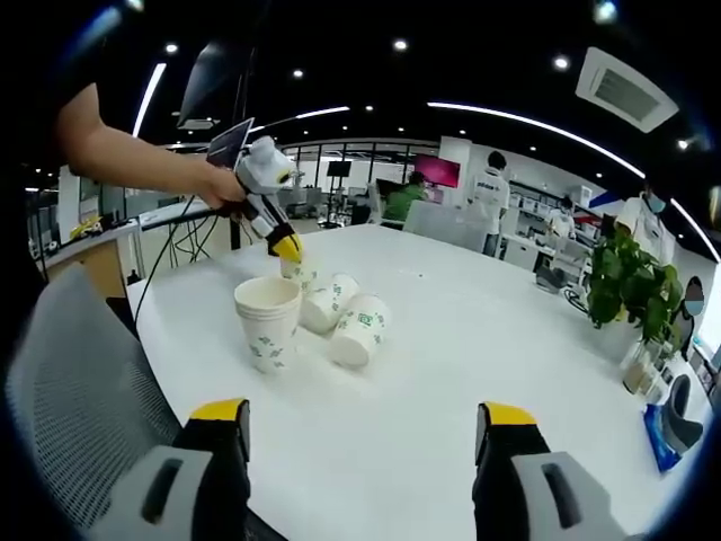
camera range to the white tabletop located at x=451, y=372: 29.9 centimeters
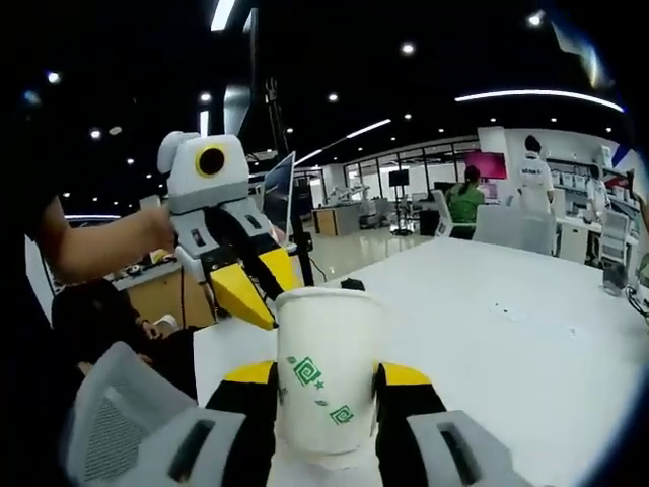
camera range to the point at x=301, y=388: 8.4 centimeters
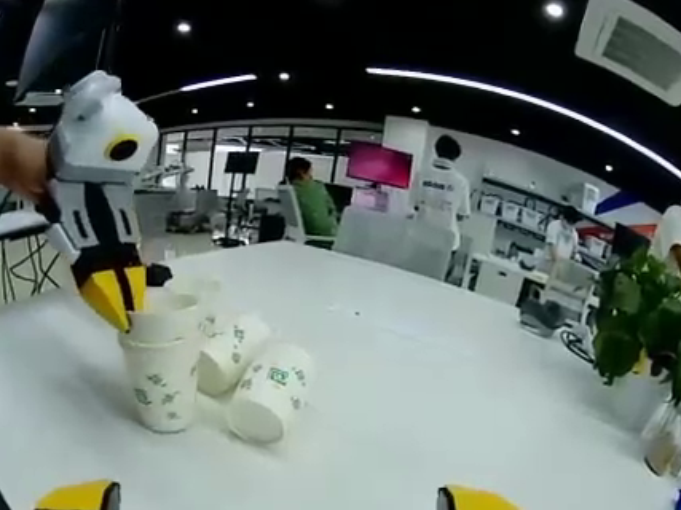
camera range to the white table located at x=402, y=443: 28.6 centimeters
